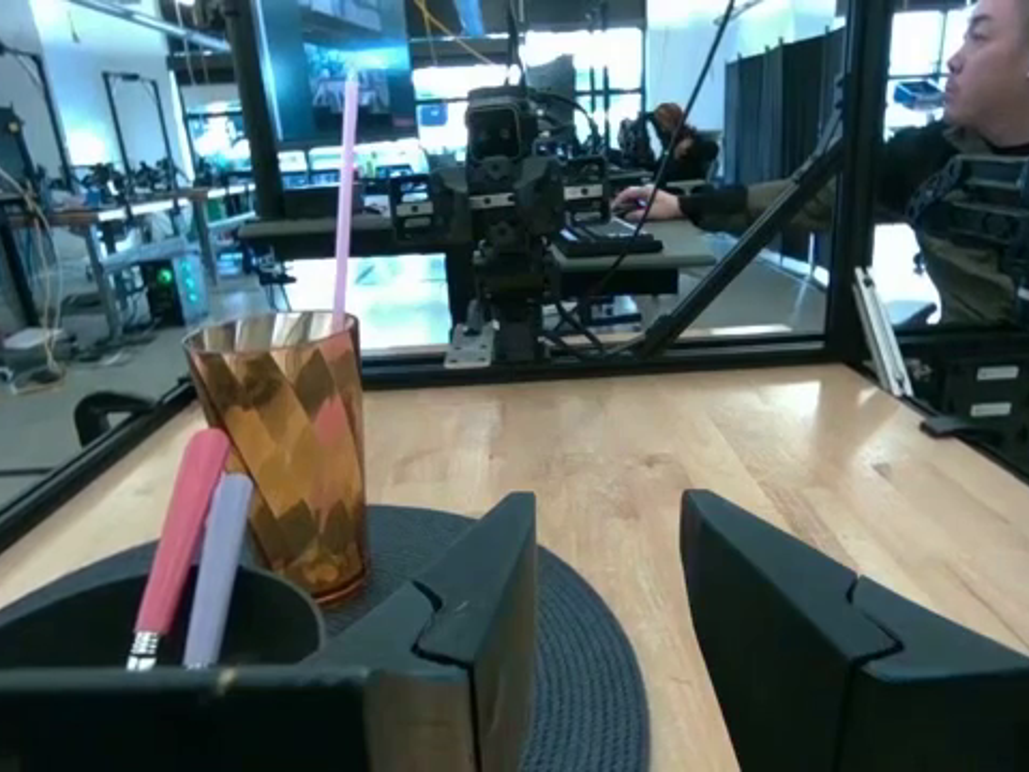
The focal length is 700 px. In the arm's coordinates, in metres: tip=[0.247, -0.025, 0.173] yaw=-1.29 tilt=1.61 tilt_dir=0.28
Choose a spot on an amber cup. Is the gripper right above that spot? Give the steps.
Amber cup: pixel (273, 361)
Spot straight below the gripper: below the picture
Error right in the picture: about -0.142 m
Error up in the picture: about 0.228 m
Picture right, in the arm's axes = (cos(yaw), sin(yaw)) = (cos(-1.29), sin(-1.29)) = (0.277, -0.961)
Picture up, in the arm's axes = (-sin(yaw), cos(yaw)) = (0.961, 0.277)
Move = error right * picture right + error up * picture up = -0.142 * (0.277, -0.961) + 0.228 * (0.961, 0.277) = (0.180, 0.200) m
Target = tip + move = (0.247, -0.025) + (0.180, 0.200) = (0.427, 0.175) m
Distance to move = sqrt(0.180^2 + 0.200^2) = 0.269 m
Lined up (within 0.02 m)? 0.269 >= 0.02, so no
